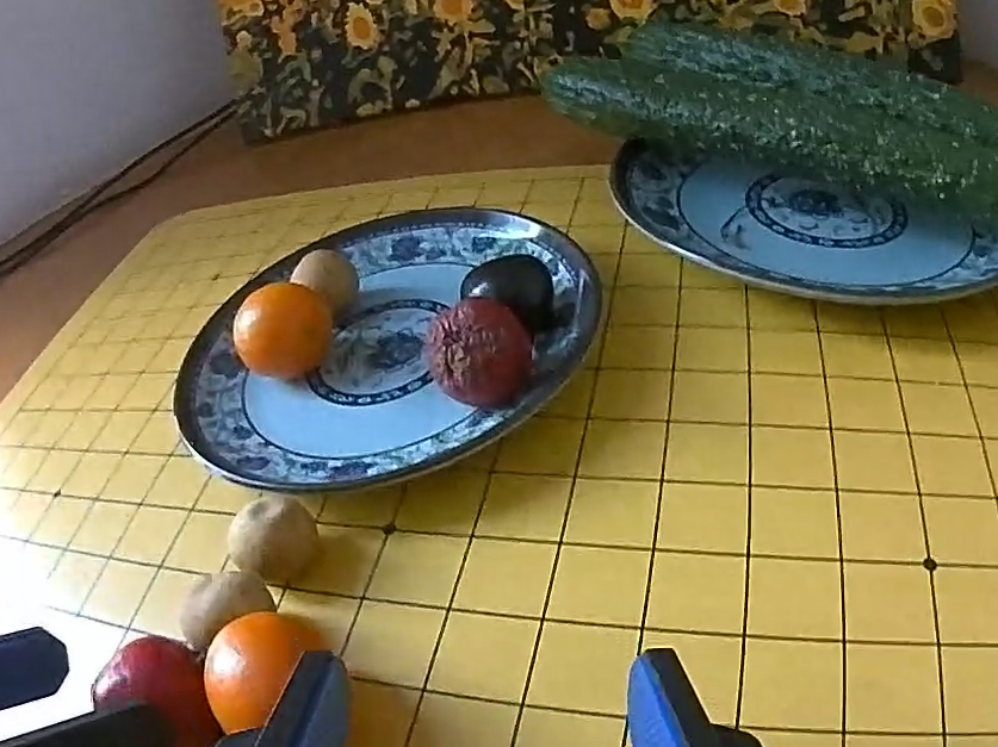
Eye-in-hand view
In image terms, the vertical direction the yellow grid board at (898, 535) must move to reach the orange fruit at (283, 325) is up.
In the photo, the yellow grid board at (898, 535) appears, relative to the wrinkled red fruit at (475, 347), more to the right.
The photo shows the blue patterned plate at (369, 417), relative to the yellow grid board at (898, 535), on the left.
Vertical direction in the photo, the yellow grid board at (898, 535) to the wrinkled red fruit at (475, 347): up.
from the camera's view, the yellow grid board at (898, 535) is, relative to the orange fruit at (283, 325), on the right.
